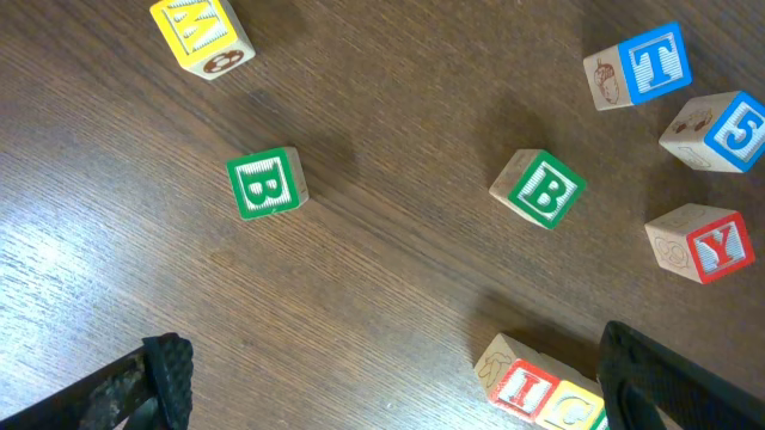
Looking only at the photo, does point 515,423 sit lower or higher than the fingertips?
Lower.
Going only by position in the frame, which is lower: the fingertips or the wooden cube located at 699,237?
The fingertips.
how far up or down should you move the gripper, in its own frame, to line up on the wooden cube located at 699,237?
1.0 inches down.
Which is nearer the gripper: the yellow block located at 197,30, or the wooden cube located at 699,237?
The yellow block.
